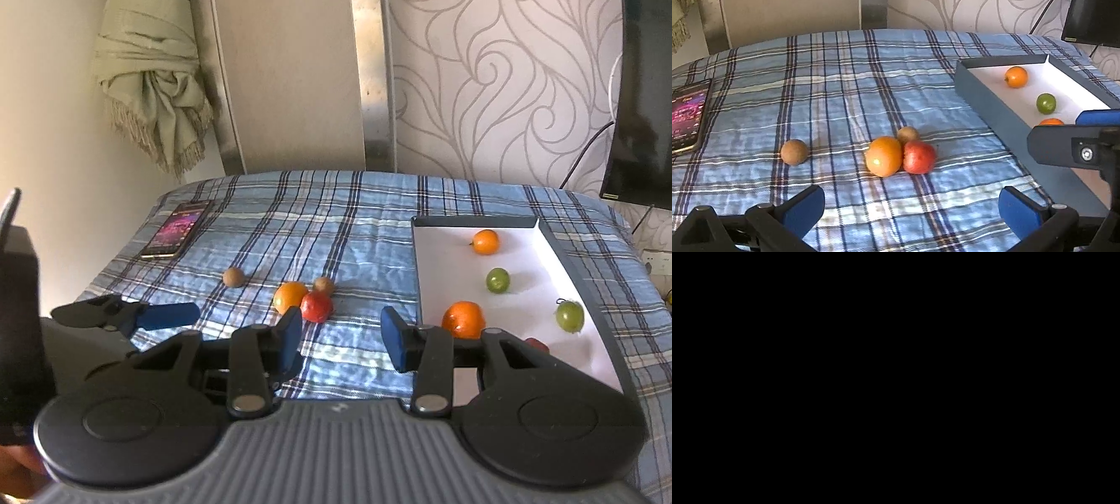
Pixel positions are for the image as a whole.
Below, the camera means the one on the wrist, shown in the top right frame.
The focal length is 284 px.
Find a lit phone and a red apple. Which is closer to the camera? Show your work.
Lit phone: at (682, 119), depth ≈ 27.7 cm
Red apple: at (919, 156), depth ≈ 23.8 cm
Compare the depths: 23.8 < 27.7
Closer to the camera: red apple
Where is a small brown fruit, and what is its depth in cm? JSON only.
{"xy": [908, 135], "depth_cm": 26.6}
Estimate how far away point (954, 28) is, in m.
0.65
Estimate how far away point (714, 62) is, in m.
0.38
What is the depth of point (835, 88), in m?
0.36
